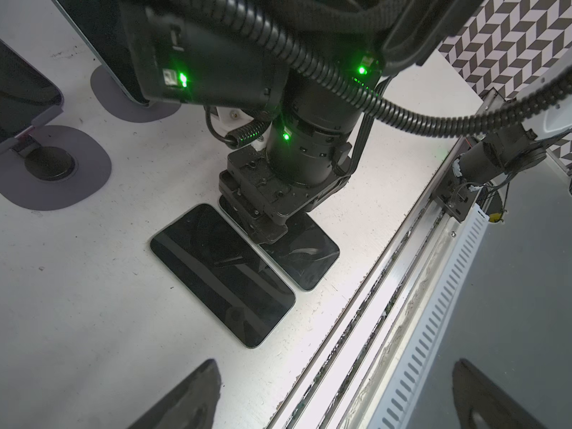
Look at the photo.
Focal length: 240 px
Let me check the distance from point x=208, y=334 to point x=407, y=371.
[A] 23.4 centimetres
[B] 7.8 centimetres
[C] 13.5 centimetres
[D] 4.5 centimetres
[A] 23.4 centimetres
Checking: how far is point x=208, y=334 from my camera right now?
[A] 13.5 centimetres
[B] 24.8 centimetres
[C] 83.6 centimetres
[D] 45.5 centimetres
[B] 24.8 centimetres
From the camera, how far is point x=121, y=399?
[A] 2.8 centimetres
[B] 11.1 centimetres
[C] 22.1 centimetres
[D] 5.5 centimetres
[C] 22.1 centimetres
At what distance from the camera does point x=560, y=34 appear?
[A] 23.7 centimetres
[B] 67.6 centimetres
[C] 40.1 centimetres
[C] 40.1 centimetres
